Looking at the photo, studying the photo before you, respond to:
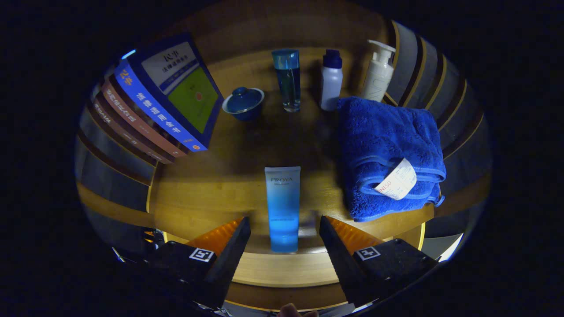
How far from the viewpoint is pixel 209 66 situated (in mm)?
196

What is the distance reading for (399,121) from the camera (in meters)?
0.121

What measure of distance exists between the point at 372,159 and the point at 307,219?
0.107m

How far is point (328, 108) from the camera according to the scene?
21.6 centimetres

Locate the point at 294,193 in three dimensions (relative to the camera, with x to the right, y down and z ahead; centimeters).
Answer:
(1.2, 4.1, 17.2)

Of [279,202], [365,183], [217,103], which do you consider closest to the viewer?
[365,183]

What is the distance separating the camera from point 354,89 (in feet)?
0.839

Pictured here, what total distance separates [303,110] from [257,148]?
111 mm

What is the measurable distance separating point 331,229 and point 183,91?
0.288 m

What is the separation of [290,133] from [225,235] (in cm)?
18.0

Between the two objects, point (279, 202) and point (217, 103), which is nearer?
point (279, 202)

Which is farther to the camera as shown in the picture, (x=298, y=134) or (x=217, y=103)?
(x=217, y=103)

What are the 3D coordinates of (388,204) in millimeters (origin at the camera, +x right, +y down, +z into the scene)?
(110, 50, 119)

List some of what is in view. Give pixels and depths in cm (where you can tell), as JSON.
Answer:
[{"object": "dark cap", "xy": [332, 59], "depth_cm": 12.0}, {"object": "blue-and-white cosmetic tube", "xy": [283, 207], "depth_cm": 16.3}, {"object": "small lidded blue bowl", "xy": [243, 101], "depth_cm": 21.5}, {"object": "white pump bottle", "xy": [379, 73], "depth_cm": 13.8}, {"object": "folded blue towel", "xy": [389, 154], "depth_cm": 10.4}, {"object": "tall blue glass bottle", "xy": [289, 79]}]

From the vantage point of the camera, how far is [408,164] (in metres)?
0.099

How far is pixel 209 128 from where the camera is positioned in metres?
0.243

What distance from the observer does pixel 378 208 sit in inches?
4.79

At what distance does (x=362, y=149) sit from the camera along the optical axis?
0.116m
